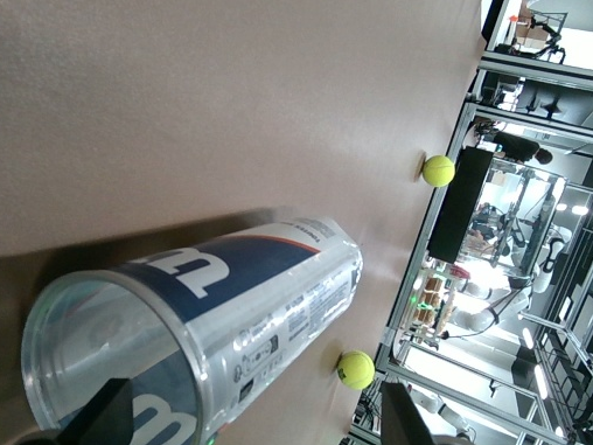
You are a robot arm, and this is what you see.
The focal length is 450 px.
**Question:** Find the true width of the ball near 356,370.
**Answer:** 6.4 centimeters.

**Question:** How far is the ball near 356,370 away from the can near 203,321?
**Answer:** 70.5 centimeters.

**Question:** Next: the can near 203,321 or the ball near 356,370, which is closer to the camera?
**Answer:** The can.

